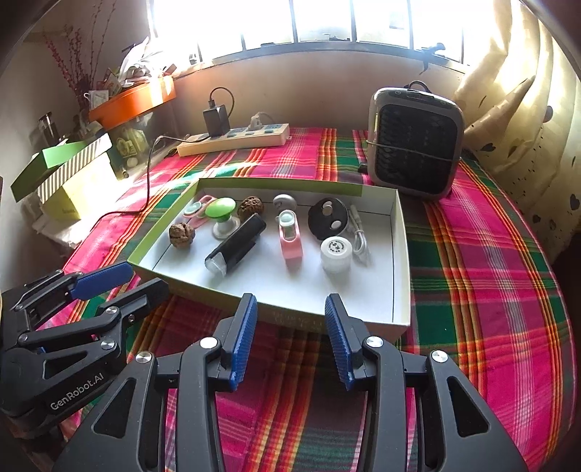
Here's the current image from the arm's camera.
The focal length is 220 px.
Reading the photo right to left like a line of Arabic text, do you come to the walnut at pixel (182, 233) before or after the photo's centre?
after
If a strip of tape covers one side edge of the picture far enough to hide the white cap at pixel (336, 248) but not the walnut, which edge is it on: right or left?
right
